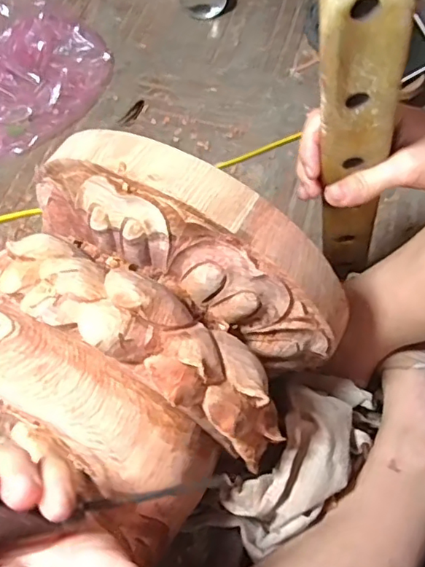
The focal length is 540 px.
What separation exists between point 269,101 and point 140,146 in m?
0.395

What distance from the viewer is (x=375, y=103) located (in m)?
0.290

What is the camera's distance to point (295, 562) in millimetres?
357

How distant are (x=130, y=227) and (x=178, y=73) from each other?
43.8cm

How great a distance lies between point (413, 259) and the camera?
1.266ft

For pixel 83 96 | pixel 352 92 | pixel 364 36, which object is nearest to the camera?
pixel 364 36

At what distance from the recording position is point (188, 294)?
337 mm

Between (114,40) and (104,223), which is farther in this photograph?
(114,40)

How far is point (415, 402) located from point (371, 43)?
30.0 centimetres

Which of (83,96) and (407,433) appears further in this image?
(83,96)

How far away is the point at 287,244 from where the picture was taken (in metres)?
0.322

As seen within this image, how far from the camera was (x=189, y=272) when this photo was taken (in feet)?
1.078

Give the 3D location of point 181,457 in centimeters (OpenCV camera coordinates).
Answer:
(-1.8, 9.9, 31.8)

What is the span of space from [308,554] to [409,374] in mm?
173

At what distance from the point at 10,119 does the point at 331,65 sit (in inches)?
20.08

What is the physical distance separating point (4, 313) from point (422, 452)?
0.323 meters

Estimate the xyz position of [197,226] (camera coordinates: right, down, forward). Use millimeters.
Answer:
(-9, -34, 310)

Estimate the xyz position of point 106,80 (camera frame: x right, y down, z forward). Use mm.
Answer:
(-141, -269, 687)

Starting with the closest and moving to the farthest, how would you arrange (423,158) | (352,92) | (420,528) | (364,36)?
(364,36) < (352,92) < (423,158) < (420,528)

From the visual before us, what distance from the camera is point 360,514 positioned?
0.394 m

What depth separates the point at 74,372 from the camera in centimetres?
30.6

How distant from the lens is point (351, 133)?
31.3 cm

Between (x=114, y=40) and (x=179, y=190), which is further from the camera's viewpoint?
(x=114, y=40)
